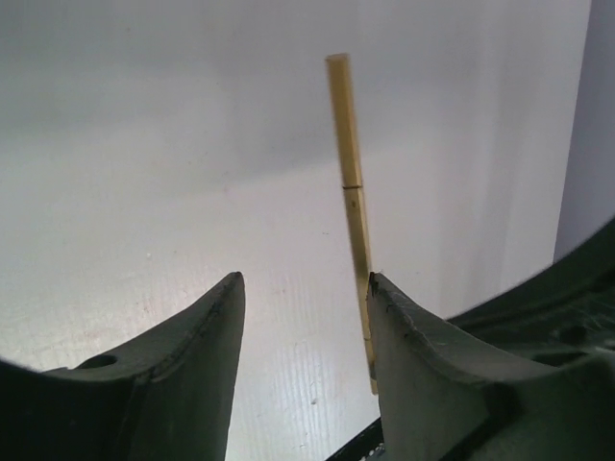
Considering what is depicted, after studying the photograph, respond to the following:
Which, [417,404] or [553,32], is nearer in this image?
[417,404]

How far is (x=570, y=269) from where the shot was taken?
0.16 meters

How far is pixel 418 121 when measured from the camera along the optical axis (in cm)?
35.1

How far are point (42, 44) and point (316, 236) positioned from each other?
0.630 feet

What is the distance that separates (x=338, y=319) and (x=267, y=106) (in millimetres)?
178

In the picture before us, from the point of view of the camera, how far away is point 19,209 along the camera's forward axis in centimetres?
17.7

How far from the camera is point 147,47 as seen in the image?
0.647 ft

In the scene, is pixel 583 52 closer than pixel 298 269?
No

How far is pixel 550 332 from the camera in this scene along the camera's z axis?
0.15 metres

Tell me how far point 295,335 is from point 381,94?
0.632ft

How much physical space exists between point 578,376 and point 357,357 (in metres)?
0.34

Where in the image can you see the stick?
(351, 144)

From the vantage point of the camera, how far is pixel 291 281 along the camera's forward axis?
29.2 cm

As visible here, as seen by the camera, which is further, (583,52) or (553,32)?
(583,52)

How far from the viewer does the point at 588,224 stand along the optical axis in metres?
0.66

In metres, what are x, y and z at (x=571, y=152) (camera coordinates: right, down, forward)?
(0.421, -0.125, 0.653)

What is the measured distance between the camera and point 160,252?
0.22 m

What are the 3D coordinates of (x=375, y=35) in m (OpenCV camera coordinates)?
(0.048, -0.140, 0.295)
